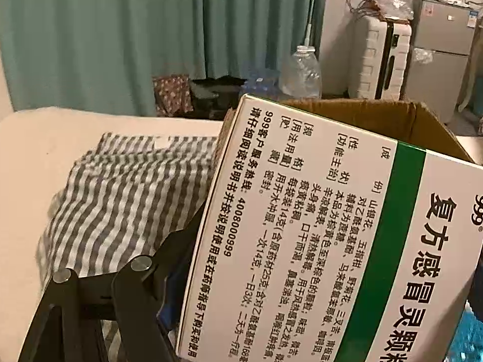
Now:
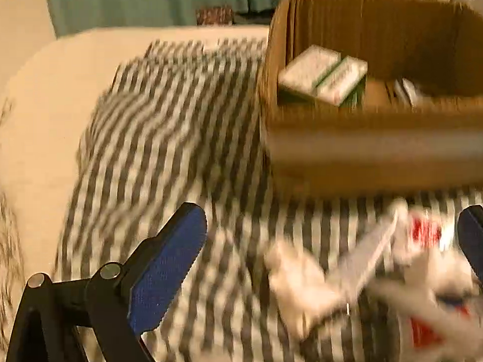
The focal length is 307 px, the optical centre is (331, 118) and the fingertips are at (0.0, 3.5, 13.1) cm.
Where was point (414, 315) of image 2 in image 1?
out of view
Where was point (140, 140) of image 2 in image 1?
[96, 260]
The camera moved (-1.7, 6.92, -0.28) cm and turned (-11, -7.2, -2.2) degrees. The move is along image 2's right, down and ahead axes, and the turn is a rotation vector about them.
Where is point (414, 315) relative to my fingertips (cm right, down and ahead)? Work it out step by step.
In image 1: out of view, so can't triangulate
Depth by eye ≈ 19.3 cm
Right of the camera ≈ 6.3 cm
Down from the camera ≈ 15.0 cm
Offset = (right, down, depth) − fingertips = (6.3, 15.0, 19.3) − (0.0, 3.5, 13.1) = (6.3, 11.5, 6.2) cm
Would closing now pinch that exact spot? no
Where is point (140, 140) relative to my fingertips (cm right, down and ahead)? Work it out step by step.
In image 1: (96, 260)
Lens distortion: too large to triangulate
Depth by eye ≈ 28.2 cm
Right of the camera ≈ -20.6 cm
Down from the camera ≈ 2.4 cm
Offset = (right, down, depth) − fingertips = (-20.6, 2.4, 28.2) − (0.0, 3.5, 13.1) = (-20.6, -1.1, 15.1) cm
Would closing now pinch that exact spot? no
